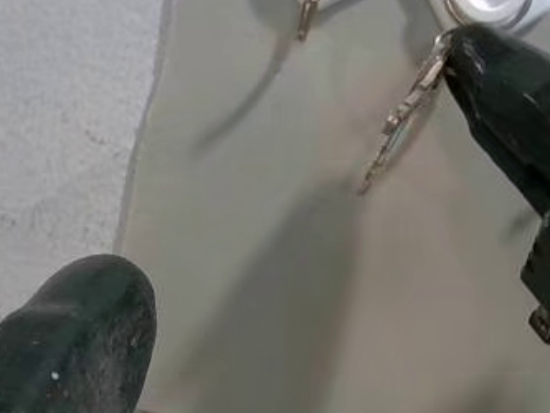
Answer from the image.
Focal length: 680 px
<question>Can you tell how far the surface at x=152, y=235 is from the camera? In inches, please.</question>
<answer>Approx. 10.6 inches</answer>
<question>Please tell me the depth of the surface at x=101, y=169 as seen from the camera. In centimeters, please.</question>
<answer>Approx. 26.7 centimeters</answer>
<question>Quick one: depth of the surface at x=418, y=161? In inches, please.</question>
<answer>Approx. 10.2 inches</answer>
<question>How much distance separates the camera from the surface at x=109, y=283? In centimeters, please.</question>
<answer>Approx. 8.9 centimeters</answer>
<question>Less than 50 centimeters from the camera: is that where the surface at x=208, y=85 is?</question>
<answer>Yes</answer>
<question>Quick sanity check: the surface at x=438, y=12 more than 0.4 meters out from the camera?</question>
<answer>No</answer>
